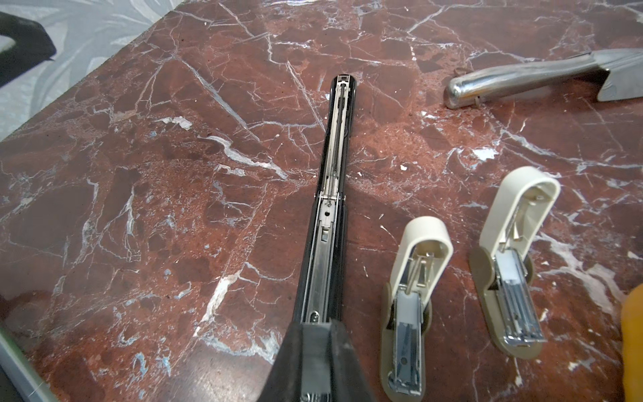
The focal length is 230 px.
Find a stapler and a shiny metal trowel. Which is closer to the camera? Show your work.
Stapler: at (501, 264), depth ≈ 15.2 cm
Shiny metal trowel: at (494, 82), depth ≈ 22.0 cm
Depths: 15.2 < 22.0
Answer: stapler
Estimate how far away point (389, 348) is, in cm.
14.9
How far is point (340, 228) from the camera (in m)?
0.18
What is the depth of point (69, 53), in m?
0.37
